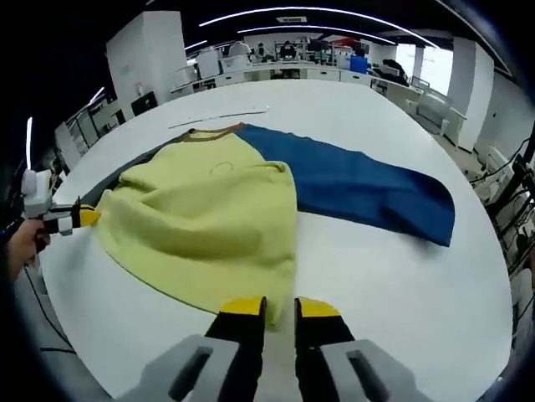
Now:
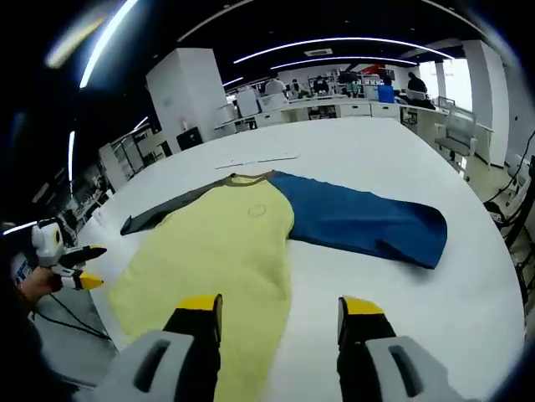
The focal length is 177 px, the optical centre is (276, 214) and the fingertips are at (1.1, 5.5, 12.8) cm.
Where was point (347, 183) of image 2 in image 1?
[332, 142]
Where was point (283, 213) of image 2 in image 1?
[257, 171]
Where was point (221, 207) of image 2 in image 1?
[177, 165]
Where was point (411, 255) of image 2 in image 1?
[421, 228]
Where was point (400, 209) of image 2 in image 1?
[399, 176]
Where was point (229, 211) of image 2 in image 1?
[186, 172]
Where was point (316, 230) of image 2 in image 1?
[302, 193]
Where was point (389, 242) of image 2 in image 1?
[398, 211]
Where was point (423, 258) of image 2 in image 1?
[434, 232]
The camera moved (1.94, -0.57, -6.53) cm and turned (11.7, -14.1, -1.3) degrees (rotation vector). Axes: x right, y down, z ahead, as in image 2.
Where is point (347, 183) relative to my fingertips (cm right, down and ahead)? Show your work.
Same point in image 1: (332, 142)
Lens distortion: small
Without the rotation = (332, 142) rotated by (-11.7, 14.1, 1.3) degrees = (381, 178)
Parallax in x = 381 − 347 = 34 px
Pixels from centre = 381 − 276 = 105 px
Depth = (focal length × move right − pixels from centre × move ahead) / parallax = (177 × 1.94 − 105 × (-6.53)) / 34 = (343.38 − (-685.65)) / 34 = 1029.03 / 34 = 30.3 cm
Right of the camera ≈ 13.0 cm
Down from the camera ≈ -5.6 cm
From the fingertips = (right, down, depth) − fingertips = (13.0, -5.6, 30.3) − (1.1, 5.5, 12.8) = (11.9, -11.1, 17.5) cm
Would the fingertips close on that exact spot? no
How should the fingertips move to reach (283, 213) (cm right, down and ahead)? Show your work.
Same point in image 1: (257, 171)
Lens distortion: small
Without the rotation = (257, 171) rotated by (-11.7, 14.1, 1.3) degrees = (301, 208)
Parallax in x = 301 − 283 = 18 px
Pixels from centre = 301 − 276 = 25 px
Depth = (focal length × move right − pixels from centre × move ahead) / parallax = (177 × 1.94 − 25 × (-6.53)) / 18 = (343.38 − (-163.25)) / 18 = 506.63 / 18 = 28.1 cm
Right of the camera = (x − centre x) × depth / focal length = (283 − 276) × 28.1 / 177 = 1.1 cm
Down from the camera = (y − centre y) × depth / focal length = (213 − 214) × 28.1 / 177 = -0.2 cm
From the fingertips = (right, down, depth) − fingertips = (1.1, -0.2, 28.1) − (1.1, 5.5, 12.8) = (0.0, -5.7, 15.3) cm
Would the fingertips close on that exact spot? no
